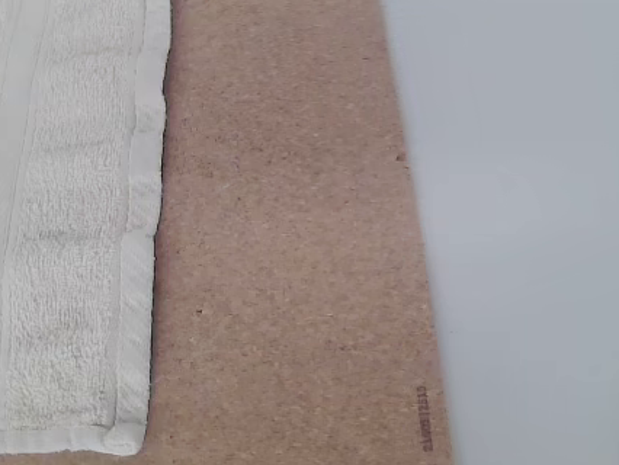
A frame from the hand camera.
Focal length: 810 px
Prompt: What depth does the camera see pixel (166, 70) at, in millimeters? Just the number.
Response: 352

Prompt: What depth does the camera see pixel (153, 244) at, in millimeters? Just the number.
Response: 308

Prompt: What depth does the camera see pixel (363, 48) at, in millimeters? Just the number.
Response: 346

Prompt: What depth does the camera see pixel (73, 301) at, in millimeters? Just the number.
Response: 299

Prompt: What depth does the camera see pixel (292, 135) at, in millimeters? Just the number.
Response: 328

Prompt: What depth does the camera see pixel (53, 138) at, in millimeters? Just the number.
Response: 338

